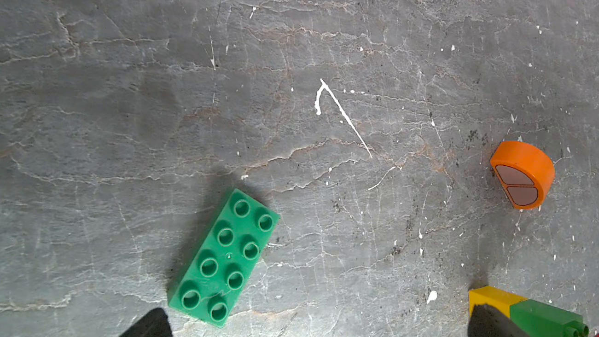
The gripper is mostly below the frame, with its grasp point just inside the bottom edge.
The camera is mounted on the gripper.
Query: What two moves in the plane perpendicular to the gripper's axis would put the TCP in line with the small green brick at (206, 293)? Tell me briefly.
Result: You'd move 6.1 cm left and 4.6 cm down.
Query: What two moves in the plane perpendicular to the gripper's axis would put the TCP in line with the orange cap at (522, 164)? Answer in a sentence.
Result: It's 19.2 cm right and 5.4 cm down in the gripper's frame.
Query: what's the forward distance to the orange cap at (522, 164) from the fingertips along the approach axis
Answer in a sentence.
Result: Measured along the approach axis, the fingertips are short of the orange cap at (522, 164) by 19.9 cm.
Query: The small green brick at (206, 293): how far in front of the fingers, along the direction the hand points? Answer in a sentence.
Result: Along the gripper's pointing direction, the small green brick at (206, 293) lies ahead of the fingertips by 5.1 cm.
